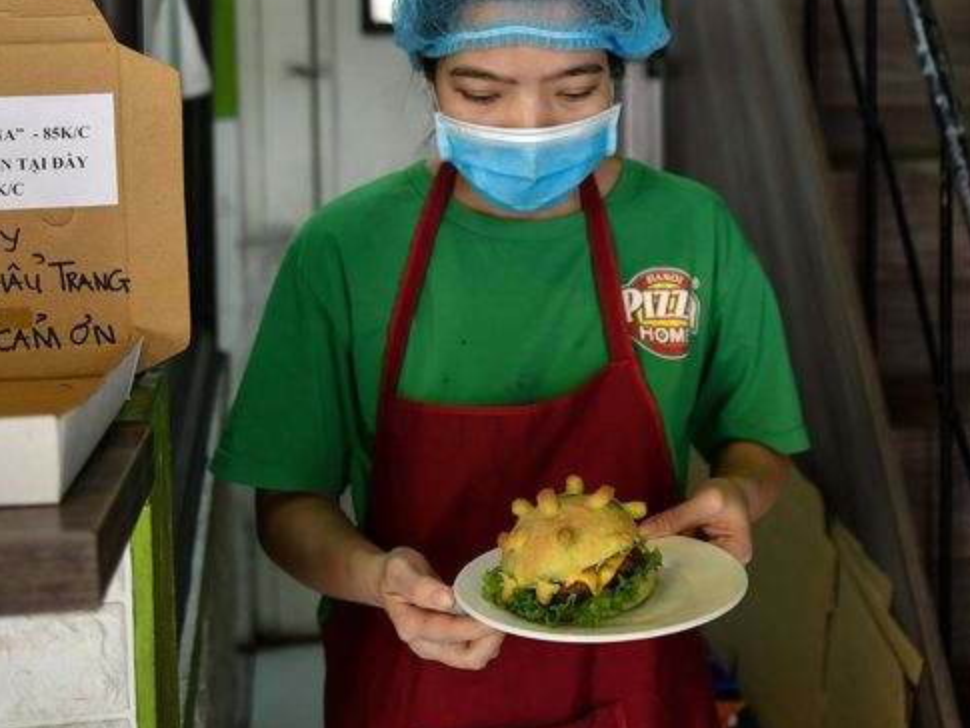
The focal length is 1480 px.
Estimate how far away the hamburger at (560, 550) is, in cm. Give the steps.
Endpoints: (488, 570), (659, 568)
Actual size ~ 15.9 cm
Size in the image = sqrt((659 - 488)**2 + (570 - 568)**2) = 171 px
Distance = focal length * actual size / size in the image = 1480 * 15.9 / 171 = 137.6 cm
